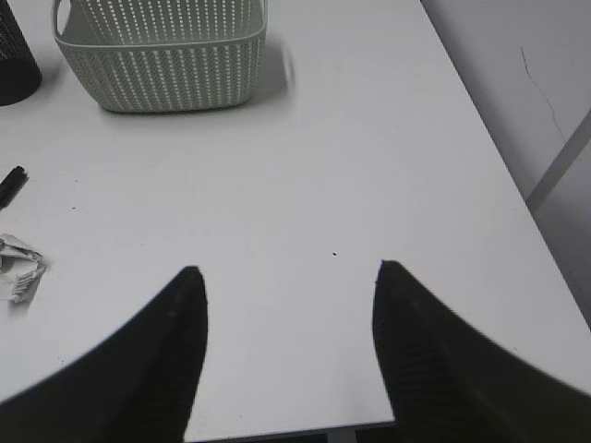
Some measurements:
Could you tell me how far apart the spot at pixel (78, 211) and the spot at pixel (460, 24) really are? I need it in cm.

50.7 cm.

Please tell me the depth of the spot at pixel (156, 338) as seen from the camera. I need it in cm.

8.2 cm.

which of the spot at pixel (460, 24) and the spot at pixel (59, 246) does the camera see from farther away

The spot at pixel (460, 24).

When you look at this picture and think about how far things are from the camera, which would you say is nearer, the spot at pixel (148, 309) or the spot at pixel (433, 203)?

The spot at pixel (148, 309).

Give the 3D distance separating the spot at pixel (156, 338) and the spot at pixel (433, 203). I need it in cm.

37.4 cm.

